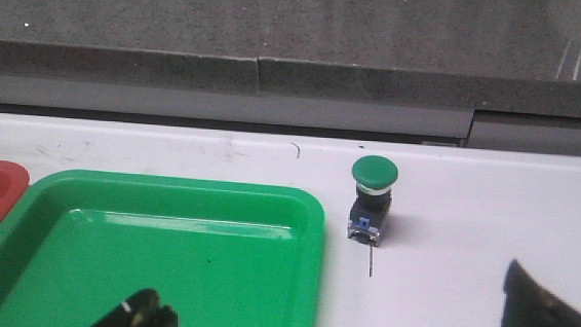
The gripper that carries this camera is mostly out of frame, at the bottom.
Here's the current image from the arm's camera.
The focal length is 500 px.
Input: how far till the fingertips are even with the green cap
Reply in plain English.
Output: Moving straight along its axis, the tool tip reaches the level of the green cap after 28.9 centimeters.
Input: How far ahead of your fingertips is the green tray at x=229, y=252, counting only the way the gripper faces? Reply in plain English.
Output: Along where the gripper points, the separation between its tips and the green tray is 28.8 centimeters.
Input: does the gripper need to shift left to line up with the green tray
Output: yes
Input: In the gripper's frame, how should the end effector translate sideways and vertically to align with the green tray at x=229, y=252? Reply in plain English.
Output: The sideways and vertical offset from the gripper's axis to the green tray at x=229, y=252 is 8.8 centimeters left and 13.7 centimeters down.
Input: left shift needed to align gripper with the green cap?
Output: no
